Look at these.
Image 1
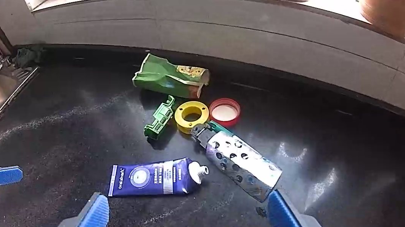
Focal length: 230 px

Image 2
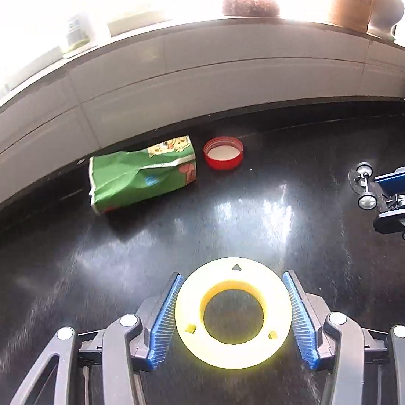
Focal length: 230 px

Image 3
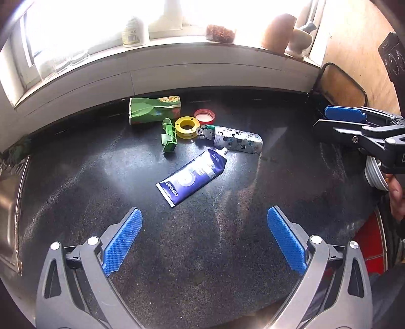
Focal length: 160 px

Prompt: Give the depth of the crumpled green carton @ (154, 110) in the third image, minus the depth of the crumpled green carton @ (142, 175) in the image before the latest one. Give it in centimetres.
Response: 10.6 centimetres.

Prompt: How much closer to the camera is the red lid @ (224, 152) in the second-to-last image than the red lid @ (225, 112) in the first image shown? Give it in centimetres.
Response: 10.4 centimetres.

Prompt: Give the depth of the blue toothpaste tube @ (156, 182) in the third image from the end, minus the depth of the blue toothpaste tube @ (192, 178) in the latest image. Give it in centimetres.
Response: 4.3 centimetres.

